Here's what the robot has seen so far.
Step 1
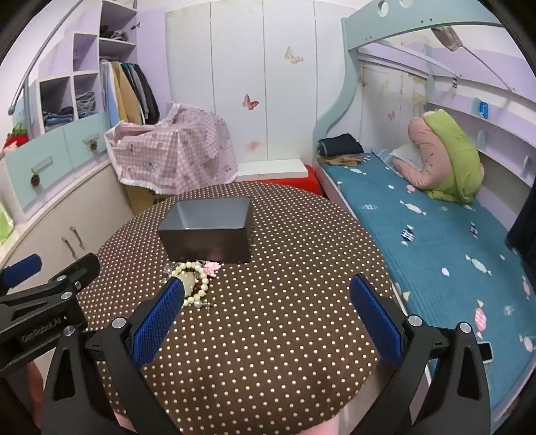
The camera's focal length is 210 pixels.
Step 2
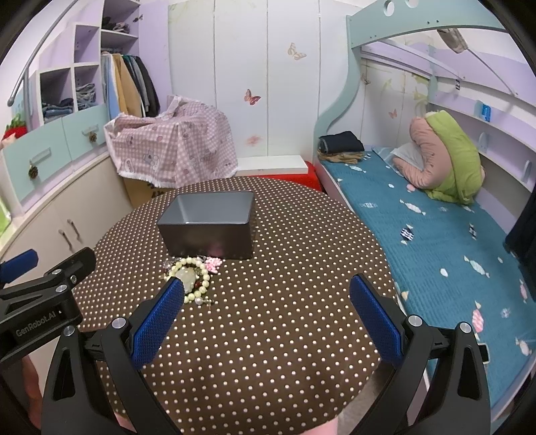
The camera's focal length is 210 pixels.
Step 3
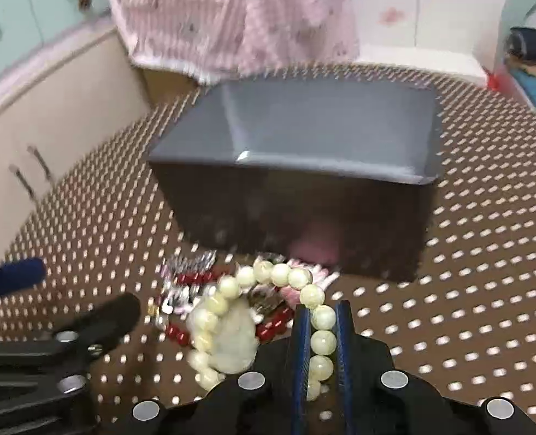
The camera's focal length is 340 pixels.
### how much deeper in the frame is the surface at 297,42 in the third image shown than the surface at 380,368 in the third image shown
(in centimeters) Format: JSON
{"value_cm": 84.8}

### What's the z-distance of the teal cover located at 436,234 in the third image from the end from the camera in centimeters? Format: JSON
{"value_cm": 74.7}

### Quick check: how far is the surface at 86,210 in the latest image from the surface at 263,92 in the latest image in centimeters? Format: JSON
{"value_cm": 18.4}

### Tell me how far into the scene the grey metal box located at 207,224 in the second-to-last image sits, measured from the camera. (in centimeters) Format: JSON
{"value_cm": 28.3}

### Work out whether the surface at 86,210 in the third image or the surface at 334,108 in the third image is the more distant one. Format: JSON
{"value": "surface at 86,210 in the third image"}

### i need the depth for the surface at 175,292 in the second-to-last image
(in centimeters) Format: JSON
{"value_cm": 9.7}

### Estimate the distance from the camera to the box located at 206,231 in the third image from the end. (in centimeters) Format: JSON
{"value_cm": 29.1}

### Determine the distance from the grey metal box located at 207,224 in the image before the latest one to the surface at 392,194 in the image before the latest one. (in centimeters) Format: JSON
{"value_cm": 115.0}

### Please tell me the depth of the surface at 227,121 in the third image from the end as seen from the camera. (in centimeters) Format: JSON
{"value_cm": 151.9}

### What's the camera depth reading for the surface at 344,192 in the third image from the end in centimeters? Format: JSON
{"value_cm": 113.5}

